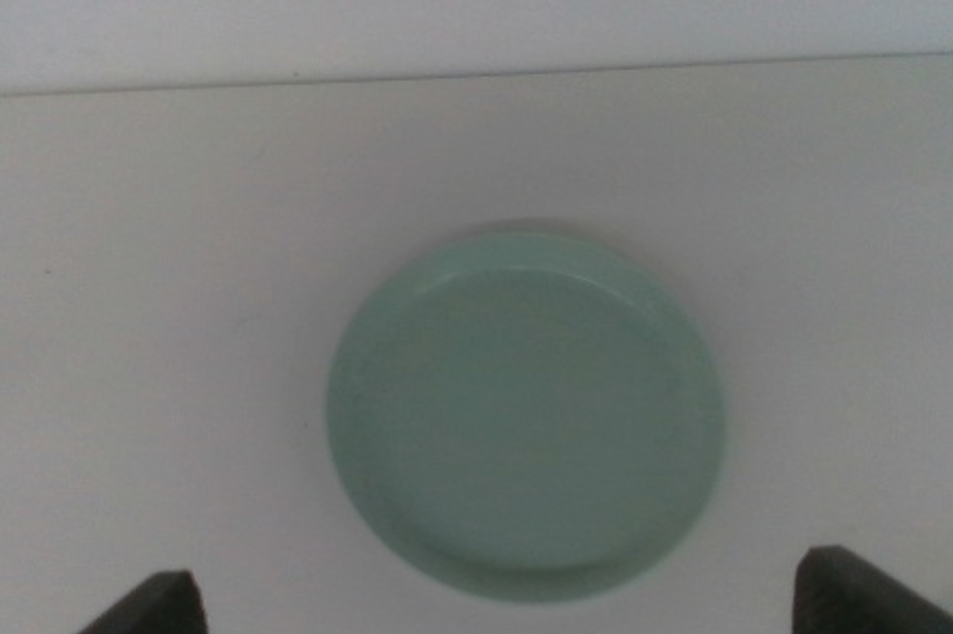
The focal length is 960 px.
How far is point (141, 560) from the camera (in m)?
0.423
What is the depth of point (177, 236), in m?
0.497
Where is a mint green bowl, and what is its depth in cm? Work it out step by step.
Location: (525, 412)
Opposite edges: (397, 272), (653, 561)
Apparent span = √((653 - 397)² + (561 - 272)²) = 386 px
Physical span ≈ 18.4 cm
Distance from the camera = focal length · physical span / apparent span = 960 · 18.4 / 386 = 45.8 cm
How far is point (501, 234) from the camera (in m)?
0.482
